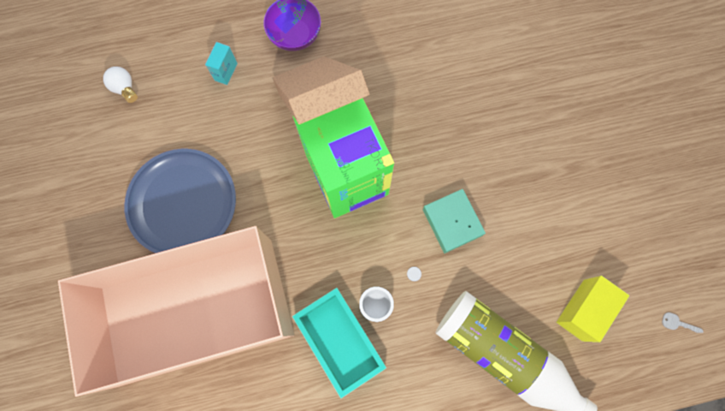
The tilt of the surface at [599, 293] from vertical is 90°.
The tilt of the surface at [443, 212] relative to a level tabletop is 0°.
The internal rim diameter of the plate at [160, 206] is 14.5 cm.
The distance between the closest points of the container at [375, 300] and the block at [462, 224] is 9.7 cm.
